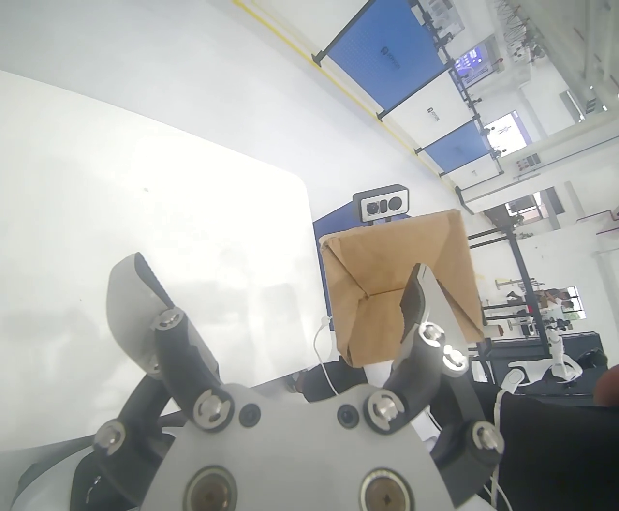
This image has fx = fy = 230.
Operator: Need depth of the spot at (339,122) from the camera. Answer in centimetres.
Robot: 279.0 cm.
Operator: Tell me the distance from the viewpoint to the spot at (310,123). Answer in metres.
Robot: 2.350 m.
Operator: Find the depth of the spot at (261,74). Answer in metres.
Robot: 2.027 m.
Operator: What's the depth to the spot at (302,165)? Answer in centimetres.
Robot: 207.1 cm.
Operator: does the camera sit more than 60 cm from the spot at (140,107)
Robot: Yes.
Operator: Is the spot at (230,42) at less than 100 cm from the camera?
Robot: No.
